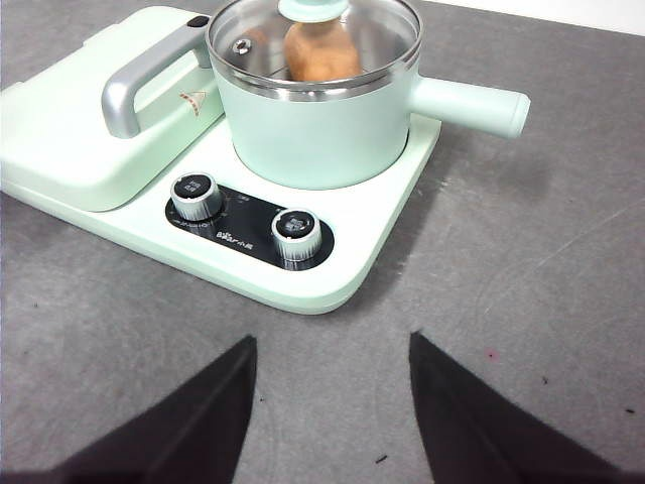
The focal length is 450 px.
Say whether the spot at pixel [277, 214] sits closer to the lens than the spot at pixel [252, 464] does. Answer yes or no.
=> No
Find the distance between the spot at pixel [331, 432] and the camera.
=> 291 millimeters
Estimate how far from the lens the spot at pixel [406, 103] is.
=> 332 millimeters
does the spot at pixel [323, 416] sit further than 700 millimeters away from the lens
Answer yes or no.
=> No
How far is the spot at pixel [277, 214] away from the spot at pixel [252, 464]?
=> 167 millimeters
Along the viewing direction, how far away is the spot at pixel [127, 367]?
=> 323 millimeters
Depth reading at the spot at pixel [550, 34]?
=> 608 millimeters
